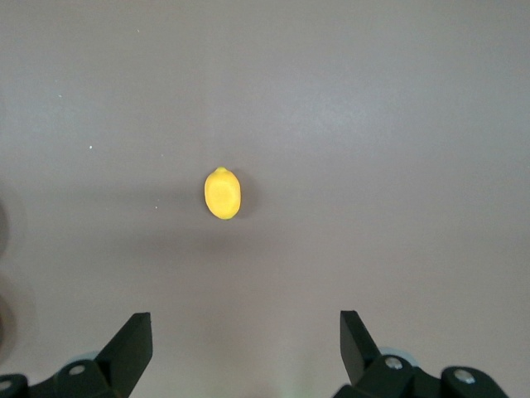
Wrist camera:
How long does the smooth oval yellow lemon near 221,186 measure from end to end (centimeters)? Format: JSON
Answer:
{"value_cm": 8.8}
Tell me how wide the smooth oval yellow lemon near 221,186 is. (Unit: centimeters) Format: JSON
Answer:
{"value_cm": 6.0}
